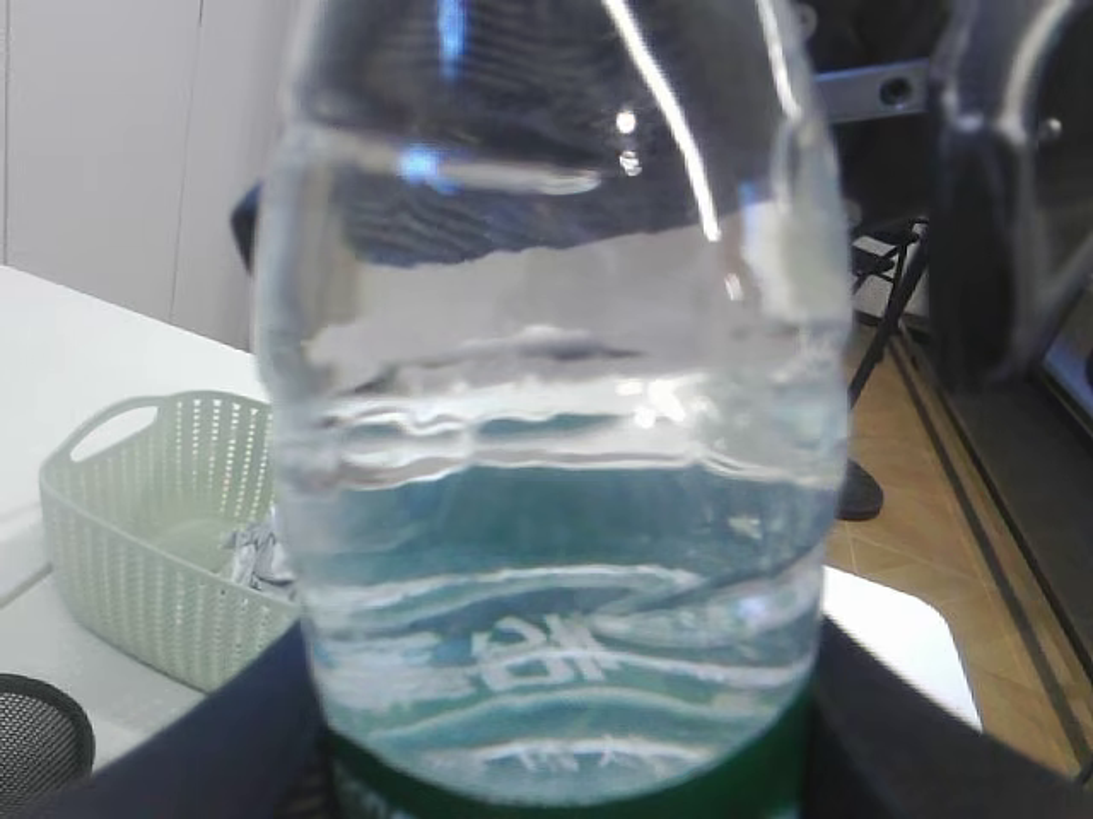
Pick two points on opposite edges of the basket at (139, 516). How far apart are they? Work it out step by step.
Physical span ≈ 18.0 cm
Edge pixels: (146, 398), (186, 682)
Span in the image = sqrt((186 - 146)^2 + (682 - 398)^2) = 287 px
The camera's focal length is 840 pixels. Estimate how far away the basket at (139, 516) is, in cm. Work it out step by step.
Depth = focal length * physical span / span in the image = 840 * 18.0 / 287 = 52.7 cm
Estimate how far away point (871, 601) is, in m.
0.747
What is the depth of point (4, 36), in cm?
111.5
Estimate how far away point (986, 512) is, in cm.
284.8
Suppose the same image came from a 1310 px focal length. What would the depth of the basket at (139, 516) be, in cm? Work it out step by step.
Depth = focal length * physical span / span in the image = 1310 * 18.0 / 287 = 82.2 cm
